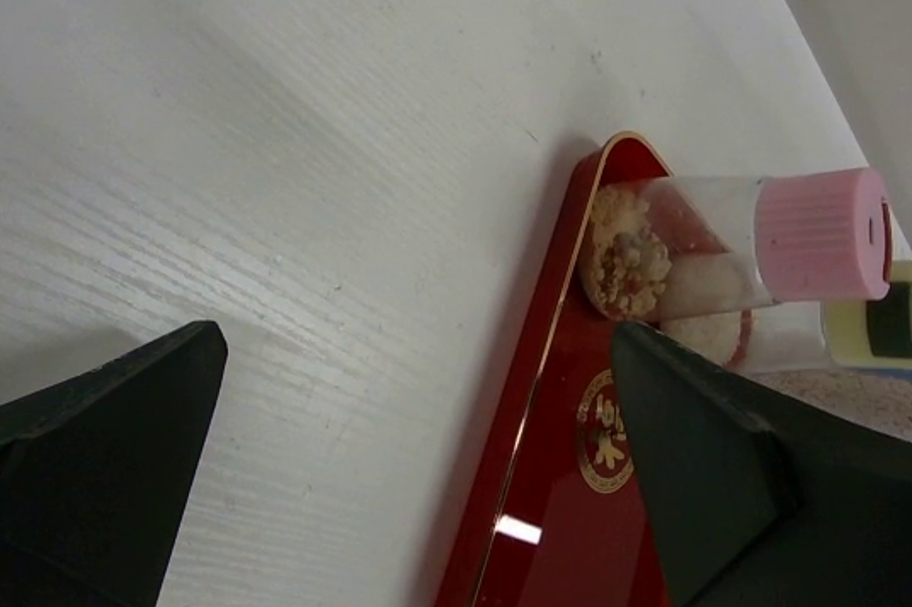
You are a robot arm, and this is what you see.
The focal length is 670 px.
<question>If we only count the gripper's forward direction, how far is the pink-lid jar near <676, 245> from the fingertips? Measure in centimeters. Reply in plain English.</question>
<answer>The pink-lid jar near <676, 245>: 9.6cm.</answer>
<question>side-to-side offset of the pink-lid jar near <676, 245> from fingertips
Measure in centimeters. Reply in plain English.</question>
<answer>10.4cm right, roughly.</answer>
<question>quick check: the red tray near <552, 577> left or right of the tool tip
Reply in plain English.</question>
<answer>right</answer>
